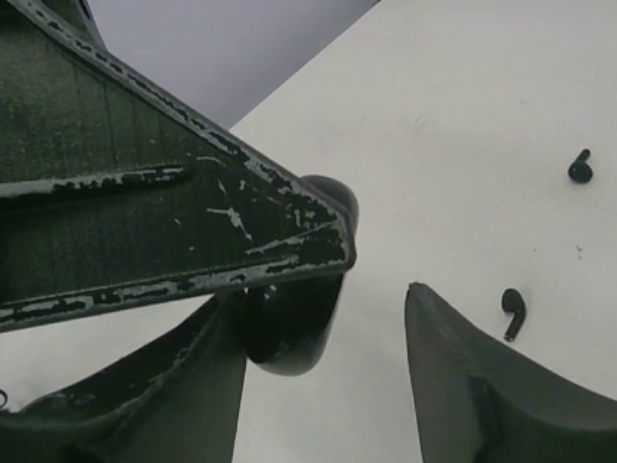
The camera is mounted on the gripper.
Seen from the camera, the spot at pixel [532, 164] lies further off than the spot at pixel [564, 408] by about 36 cm.
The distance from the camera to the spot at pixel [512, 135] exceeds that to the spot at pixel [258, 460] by 9 cm.
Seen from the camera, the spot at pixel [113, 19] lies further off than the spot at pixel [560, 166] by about 28 cm.
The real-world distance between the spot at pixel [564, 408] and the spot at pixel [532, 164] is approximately 39 cm.
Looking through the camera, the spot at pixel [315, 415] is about 37 cm away.
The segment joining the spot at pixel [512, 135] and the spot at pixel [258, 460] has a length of 32 cm.
